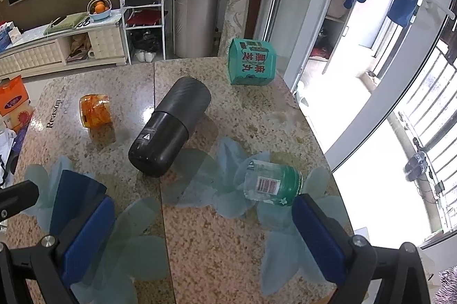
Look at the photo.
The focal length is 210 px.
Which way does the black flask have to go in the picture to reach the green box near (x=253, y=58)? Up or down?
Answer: Up.
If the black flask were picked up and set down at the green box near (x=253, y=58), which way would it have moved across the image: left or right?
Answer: Right.
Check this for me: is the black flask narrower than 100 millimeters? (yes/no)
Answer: Yes.
